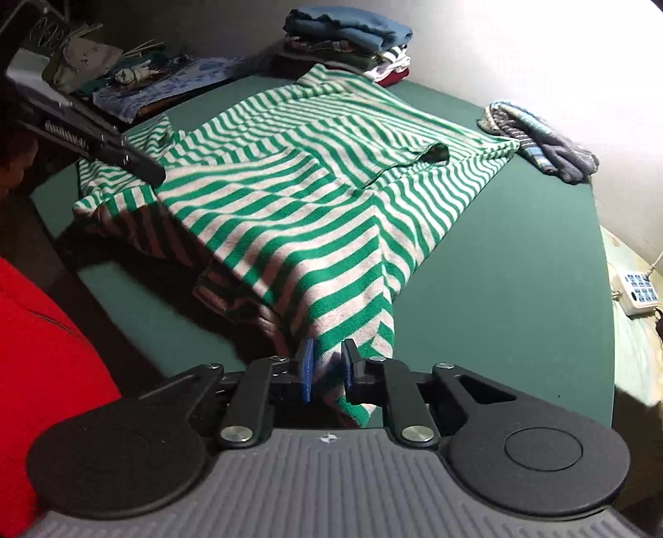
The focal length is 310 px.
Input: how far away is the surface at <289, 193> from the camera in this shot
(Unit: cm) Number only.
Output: 27.7
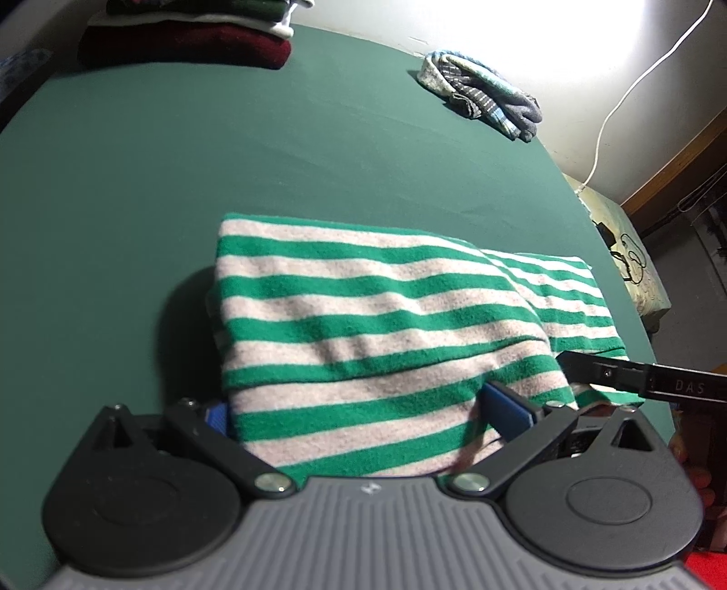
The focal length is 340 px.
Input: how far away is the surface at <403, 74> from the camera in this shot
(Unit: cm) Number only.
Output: 43.5
